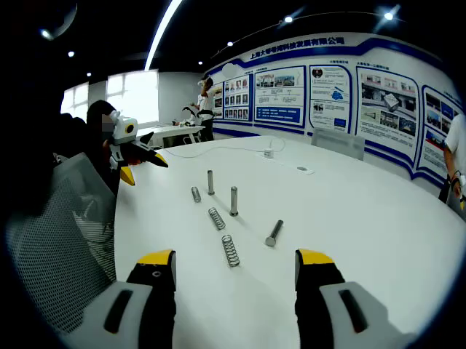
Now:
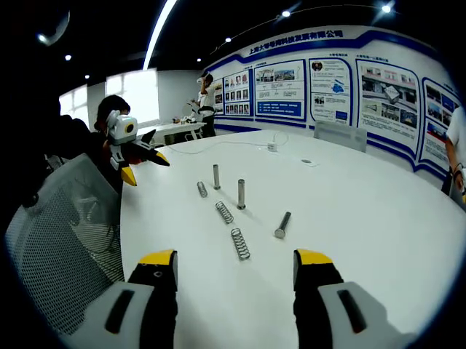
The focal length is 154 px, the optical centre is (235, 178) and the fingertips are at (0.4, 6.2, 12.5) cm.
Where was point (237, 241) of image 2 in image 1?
[228, 248]
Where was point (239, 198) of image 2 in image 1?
[232, 205]
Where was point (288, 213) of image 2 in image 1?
[280, 221]
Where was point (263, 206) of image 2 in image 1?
[256, 213]
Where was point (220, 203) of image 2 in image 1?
[213, 209]
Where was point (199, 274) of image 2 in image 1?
[191, 278]
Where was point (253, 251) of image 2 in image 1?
[243, 258]
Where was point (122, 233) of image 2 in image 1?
[115, 234]
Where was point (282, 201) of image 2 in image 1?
[275, 208]
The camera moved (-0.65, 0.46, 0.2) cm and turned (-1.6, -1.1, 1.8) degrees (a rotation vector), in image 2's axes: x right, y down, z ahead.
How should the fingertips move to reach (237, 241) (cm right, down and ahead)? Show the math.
Match in image 1: (228, 248)
Lens distortion: small
Without the rotation = (228, 248) rotated by (1.6, 1.1, -1.8) degrees = (233, 243)
Shift in x = 233 - 237 = -4 px, too small to triangulate
Depth ~ 21.0 cm
Right of the camera ~ 0.3 cm
Down from the camera ~ 9.2 cm
From the fingertips = (right, down, depth) - fingertips = (0.3, 9.2, 21.0) - (0.4, 6.2, 12.5) = (-0.1, 3.0, 8.5) cm
Between the fingers? no
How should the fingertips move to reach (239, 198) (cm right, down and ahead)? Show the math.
Match in image 1: (232, 205)
Lens distortion: small
Without the rotation = (232, 205) rotated by (1.6, 1.1, -1.8) degrees = (236, 201)
Shift in x = 236 - 239 = -3 px, too small to triangulate
Depth ~ 28.0 cm
Right of the camera = (x - centre x) * depth / focal length = (239 - 235) * 28.0 / 154 = 0.7 cm
Down from the camera = (y - centre y) * depth / focal length = (198 - 178) * 28.0 / 154 = 3.6 cm
From the fingertips = (right, down, depth) - fingertips = (0.7, 3.6, 28.0) - (0.4, 6.2, 12.5) = (0.3, -2.6, 15.5) cm
Between the fingers? no
